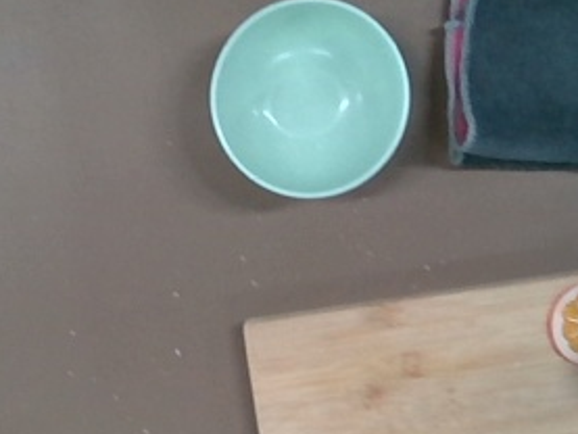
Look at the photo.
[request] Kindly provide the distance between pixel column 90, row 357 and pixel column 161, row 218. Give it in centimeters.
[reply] Pixel column 90, row 357 and pixel column 161, row 218 sit about 11.2 cm from each other.
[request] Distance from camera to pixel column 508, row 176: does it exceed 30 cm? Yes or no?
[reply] yes
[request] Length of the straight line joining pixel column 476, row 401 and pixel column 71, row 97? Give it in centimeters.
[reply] Pixel column 71, row 97 lies at a distance from pixel column 476, row 401 of about 34.5 cm.
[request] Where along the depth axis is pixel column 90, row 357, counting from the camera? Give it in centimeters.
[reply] Pixel column 90, row 357 has a depth from the camera of 55.8 cm.
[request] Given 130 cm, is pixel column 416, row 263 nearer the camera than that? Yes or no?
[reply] yes
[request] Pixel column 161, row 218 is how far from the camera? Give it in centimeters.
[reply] Pixel column 161, row 218 has a depth from the camera of 55.0 cm.
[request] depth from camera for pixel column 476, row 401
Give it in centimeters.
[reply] Pixel column 476, row 401 is at a depth of 55.9 cm.
